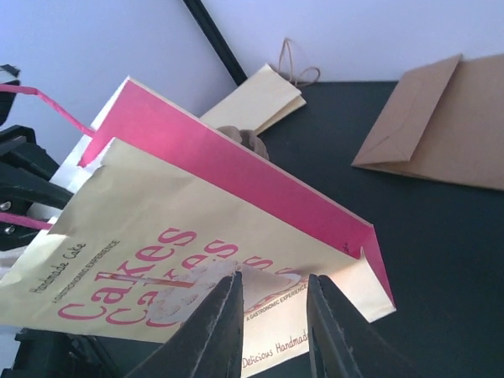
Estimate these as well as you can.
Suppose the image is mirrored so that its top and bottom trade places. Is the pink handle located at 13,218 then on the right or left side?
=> left
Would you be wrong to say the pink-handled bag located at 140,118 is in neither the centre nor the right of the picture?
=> no
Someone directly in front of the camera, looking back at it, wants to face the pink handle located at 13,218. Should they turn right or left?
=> right
